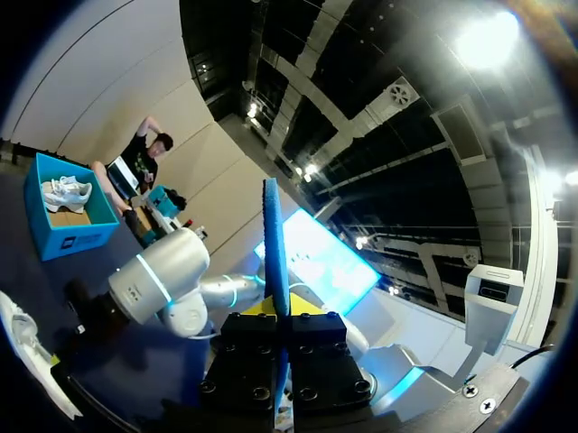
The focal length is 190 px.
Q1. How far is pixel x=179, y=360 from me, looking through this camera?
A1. Depth: 0.5m.

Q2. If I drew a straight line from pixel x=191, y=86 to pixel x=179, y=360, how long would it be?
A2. Straight line: 2.7m.

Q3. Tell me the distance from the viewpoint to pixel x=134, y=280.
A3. About 0.2m from the camera.

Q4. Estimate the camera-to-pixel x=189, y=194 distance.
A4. Its depth is about 2.2m.

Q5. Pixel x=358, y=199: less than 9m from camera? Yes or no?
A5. Yes.

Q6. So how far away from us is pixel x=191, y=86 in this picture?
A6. The camera is 1.8m from pixel x=191, y=86.

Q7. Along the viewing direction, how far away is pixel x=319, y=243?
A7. Estimated at 1.7m.

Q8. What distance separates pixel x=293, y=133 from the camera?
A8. I'd say 5.6m.

